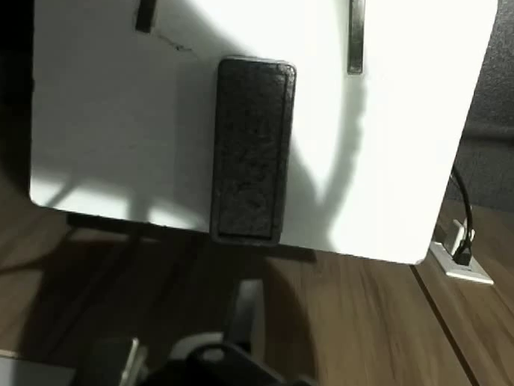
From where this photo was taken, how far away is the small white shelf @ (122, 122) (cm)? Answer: The small white shelf @ (122, 122) sits about 38.4 cm away.
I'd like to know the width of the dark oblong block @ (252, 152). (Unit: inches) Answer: Close to 2.0 in.
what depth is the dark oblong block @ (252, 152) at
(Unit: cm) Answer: Looks like 37.9 cm.
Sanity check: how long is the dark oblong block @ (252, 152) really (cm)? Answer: Roughly 12.7 cm at its longest.
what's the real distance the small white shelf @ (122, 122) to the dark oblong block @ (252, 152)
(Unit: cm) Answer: Straight line: 9.4 cm.
